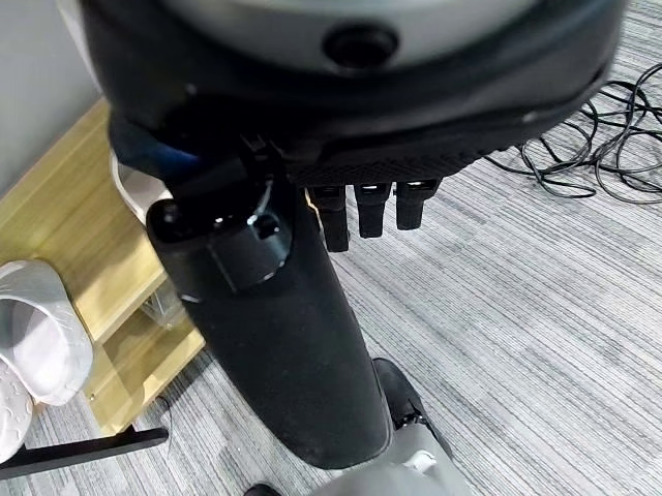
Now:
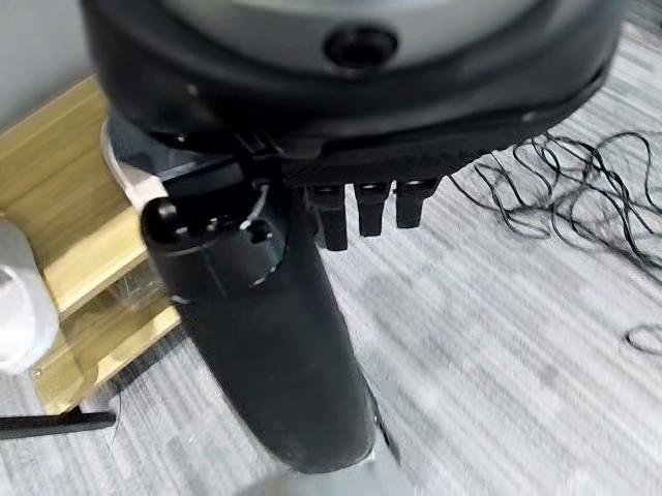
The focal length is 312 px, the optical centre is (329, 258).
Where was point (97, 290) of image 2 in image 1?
[128, 314]
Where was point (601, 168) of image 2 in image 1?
[646, 106]
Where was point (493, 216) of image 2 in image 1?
[527, 180]
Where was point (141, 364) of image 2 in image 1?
[185, 379]
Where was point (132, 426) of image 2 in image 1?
[184, 439]
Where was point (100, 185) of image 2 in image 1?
[116, 214]
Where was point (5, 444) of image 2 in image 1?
[74, 467]
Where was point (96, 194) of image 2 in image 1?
[114, 224]
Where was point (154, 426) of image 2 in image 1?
[204, 438]
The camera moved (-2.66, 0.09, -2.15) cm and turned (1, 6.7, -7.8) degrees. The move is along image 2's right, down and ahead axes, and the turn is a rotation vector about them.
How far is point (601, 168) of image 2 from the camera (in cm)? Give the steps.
Same point in image 1: (646, 106)
Lens distortion: small
Without the rotation = (646, 106) rotated by (-1, -6.7, 7.8) degrees = (592, 165)
Shift in x = 592 − 601 = -9 px, too small to triangulate
Depth ≈ 63.2 cm
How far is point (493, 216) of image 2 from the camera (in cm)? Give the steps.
Same point in image 1: (527, 180)
Lens distortion: small
Without the rotation = (527, 180) rotated by (-1, -6.7, 7.8) degrees = (486, 214)
Shift in x = 486 − 493 = -7 px, too small to triangulate
Depth ≈ 63.7 cm
